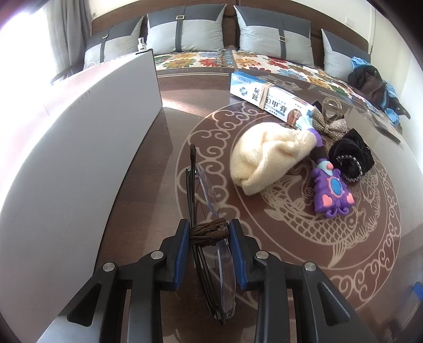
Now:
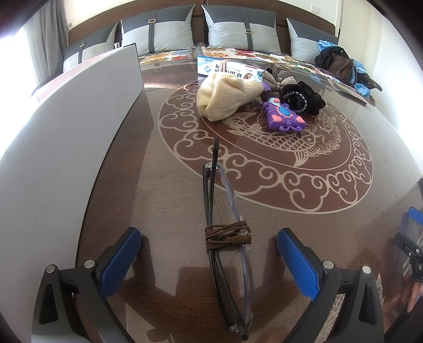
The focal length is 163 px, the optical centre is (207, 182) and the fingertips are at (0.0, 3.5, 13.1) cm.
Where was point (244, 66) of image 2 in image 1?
[291, 98]
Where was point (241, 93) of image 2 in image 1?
[293, 161]
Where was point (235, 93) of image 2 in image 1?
[287, 164]
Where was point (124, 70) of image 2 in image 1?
[139, 87]
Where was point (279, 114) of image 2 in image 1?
[330, 194]
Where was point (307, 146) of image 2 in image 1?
[348, 232]
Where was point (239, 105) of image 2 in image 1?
[286, 172]
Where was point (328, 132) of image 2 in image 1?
[370, 202]
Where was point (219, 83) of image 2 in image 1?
[272, 153]
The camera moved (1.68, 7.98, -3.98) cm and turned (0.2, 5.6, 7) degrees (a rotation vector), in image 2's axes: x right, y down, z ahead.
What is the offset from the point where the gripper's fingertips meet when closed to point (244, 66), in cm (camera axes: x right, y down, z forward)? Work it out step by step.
In image 1: (291, 98)
Lens distortion: too large to triangulate
Depth by eye ~ 22.7 cm
Right of the camera ~ 6.5 cm
Down from the camera ~ -20.5 cm
From the fingertips = (right, down, depth) - fingertips = (6.5, -20.5, 22.7) - (0.0, 3.5, 13.1) = (6.5, -24.0, 9.6) cm
Is that point where the fingertips would close? no
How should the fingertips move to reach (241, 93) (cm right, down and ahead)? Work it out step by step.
In image 1: (293, 161)
Lens distortion: too large to triangulate
Depth by eye ~ 16.6 cm
Right of the camera ~ 4.0 cm
Down from the camera ~ -10.4 cm
From the fingertips = (right, down, depth) - fingertips = (4.0, -10.4, 16.6) - (0.0, 3.5, 13.1) = (4.0, -13.9, 3.5) cm
Is that point where the fingertips would close? no
